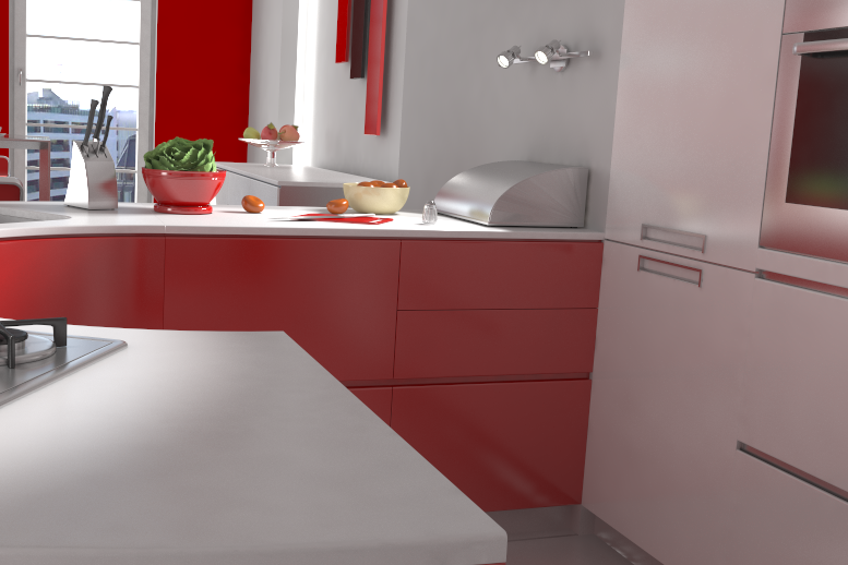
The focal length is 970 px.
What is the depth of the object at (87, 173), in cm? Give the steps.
Endpoints: (88, 147), (88, 209)
True size ≈ 16.9 cm
Size in pixels = 209 − 147 = 62 px
Depth = focal length × true size / size in pixels = 970 × 16.9 / 62 = 264.4 cm
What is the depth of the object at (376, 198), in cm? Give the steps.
Endpoints: (343, 193), (408, 198)
True size ≈ 19.5 cm
Size in pixels = √((408 − 343)² + (198 − 193)²) = 65 px
Depth = focal length × true size / size in pixels = 970 × 19.5 / 65 = 291.0 cm
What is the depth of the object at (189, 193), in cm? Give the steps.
Endpoints: (142, 175), (225, 178)
True size ≈ 22.5 cm
Size in pixels = √((225 − 142)² + (178 − 175)²) = 83 px
Depth = focal length × true size / size in pixels = 970 × 22.5 / 83 = 263.0 cm
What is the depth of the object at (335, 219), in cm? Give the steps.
Endpoints: (291, 217), (393, 220)
True size ≈ 28.3 cm
Size in pixels = √((393 − 291)² + (220 − 217)²) = 102 px
Depth = focal length × true size / size in pixels = 970 × 28.3 / 102 = 269.1 cm
